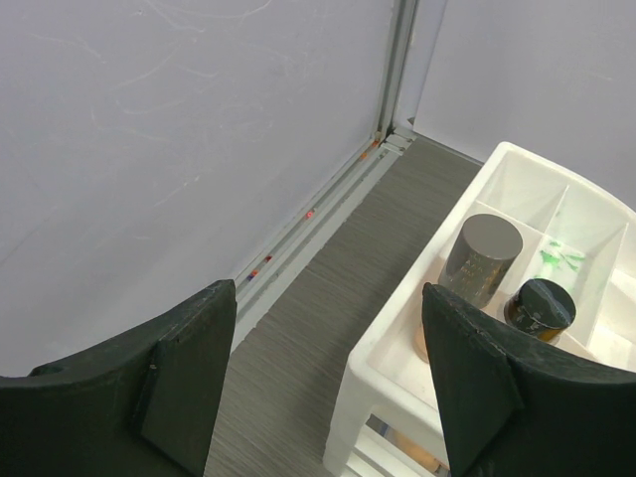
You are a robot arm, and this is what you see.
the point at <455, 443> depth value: 11 cm.
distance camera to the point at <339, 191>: 70 cm.
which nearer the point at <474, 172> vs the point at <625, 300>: The point at <625, 300>.
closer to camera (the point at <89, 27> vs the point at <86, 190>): The point at <89, 27>.
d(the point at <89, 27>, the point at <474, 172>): 58 cm.
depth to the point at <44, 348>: 37 cm.
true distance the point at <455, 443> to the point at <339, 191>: 61 cm.
